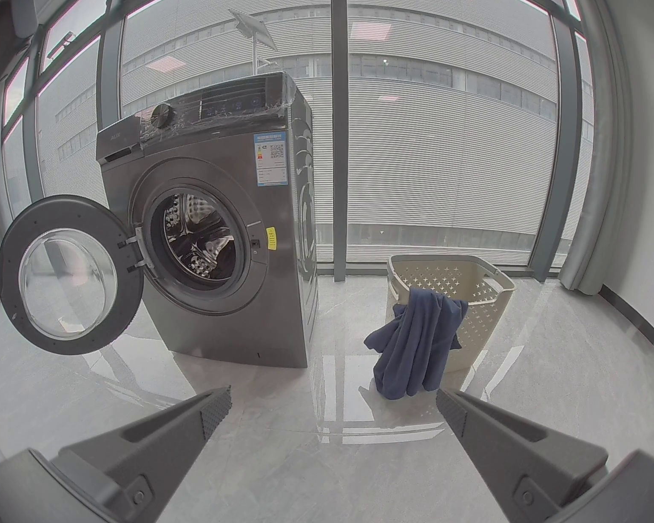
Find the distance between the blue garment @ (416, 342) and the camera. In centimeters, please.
51.9 centimeters.
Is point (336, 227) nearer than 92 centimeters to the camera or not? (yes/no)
No.
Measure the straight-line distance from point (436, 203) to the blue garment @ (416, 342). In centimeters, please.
99.9 centimeters.
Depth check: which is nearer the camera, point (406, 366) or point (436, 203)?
Point (406, 366).
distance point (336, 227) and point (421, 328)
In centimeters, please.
75.5 centimeters.
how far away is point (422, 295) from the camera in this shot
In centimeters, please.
50.3 centimeters.
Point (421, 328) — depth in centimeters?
51.3 centimeters.
